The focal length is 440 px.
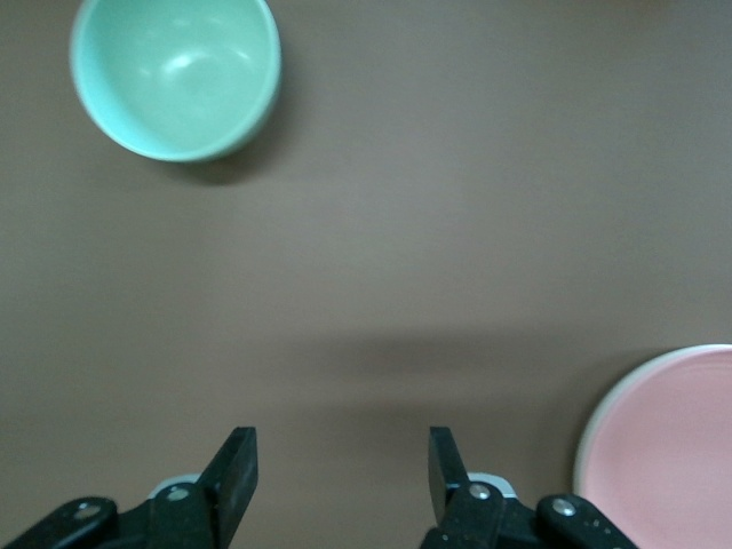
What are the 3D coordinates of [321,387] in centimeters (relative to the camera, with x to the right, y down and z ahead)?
(-3.7, 8.3, 34.2)

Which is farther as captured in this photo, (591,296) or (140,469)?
(140,469)

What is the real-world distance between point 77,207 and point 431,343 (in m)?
0.301

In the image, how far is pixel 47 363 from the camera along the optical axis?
0.355 m

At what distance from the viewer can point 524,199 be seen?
1.083 feet

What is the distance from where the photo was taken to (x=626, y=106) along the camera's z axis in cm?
32.4

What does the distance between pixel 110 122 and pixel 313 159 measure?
0.139 metres

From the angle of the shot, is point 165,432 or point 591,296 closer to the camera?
point 591,296

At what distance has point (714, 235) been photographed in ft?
1.058

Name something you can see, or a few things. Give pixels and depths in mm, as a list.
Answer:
- pale green bowl (175, 74): 327 mm

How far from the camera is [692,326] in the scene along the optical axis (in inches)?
12.79

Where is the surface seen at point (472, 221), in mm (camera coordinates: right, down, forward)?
(77, -44, 333)

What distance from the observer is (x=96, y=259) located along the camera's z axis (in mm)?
351

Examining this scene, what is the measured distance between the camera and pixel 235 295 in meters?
0.345

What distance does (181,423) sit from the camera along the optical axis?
1.146ft

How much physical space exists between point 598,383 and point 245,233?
29.1 cm

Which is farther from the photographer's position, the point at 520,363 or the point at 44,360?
the point at 44,360

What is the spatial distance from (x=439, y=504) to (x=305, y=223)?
250mm
